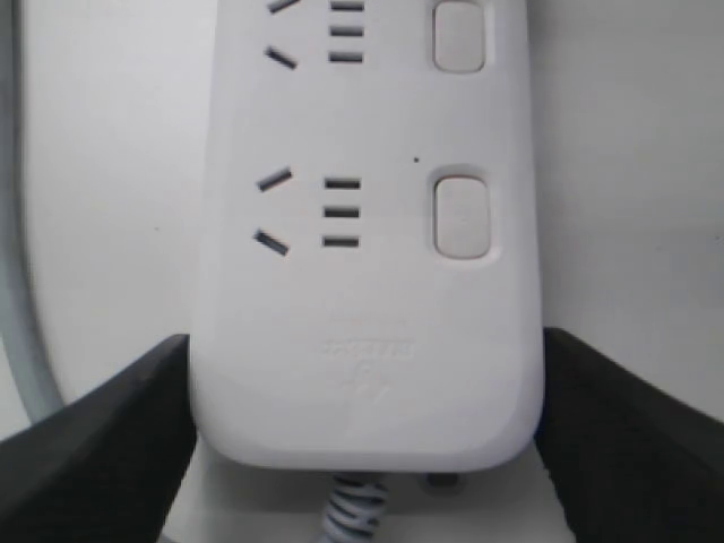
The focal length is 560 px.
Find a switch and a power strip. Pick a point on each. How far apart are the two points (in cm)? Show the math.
Switch: at (462, 216), depth ≈ 11.2 cm
Power strip: at (362, 283), depth ≈ 10.7 cm
Difference in the image plane ≈ 2.4 cm
Depth difference = 11.2 - 10.7 = 0.5 cm
Straight-line distance = sqrt(difference in the image plane^2 + depth difference^2) = sqrt(2.4^2 + 0.5^2) = 2.5 cm
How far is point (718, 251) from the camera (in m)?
0.148
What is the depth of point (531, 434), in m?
0.105
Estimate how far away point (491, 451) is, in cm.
10.1
